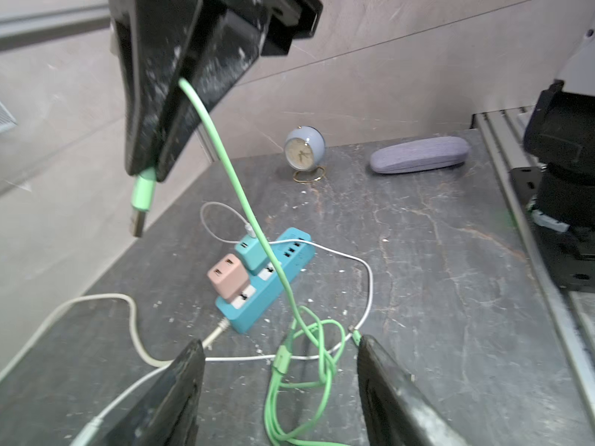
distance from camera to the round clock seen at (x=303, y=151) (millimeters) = 531
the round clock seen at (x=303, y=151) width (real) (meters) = 0.091
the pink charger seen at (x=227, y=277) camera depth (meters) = 0.309
